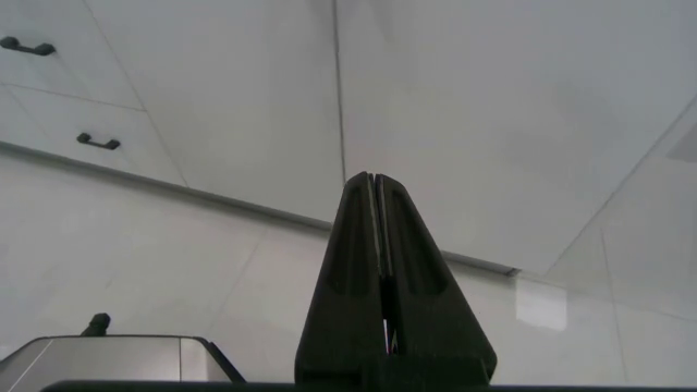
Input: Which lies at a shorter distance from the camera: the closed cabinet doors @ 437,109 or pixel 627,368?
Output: closed cabinet doors @ 437,109
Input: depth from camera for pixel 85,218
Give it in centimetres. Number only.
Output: 92.3
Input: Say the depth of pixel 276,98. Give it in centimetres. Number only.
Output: 58.4
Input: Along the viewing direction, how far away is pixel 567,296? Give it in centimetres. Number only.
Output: 77.5
